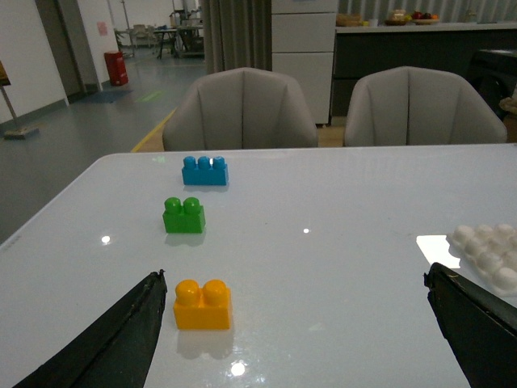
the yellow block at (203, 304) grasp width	6.5 cm
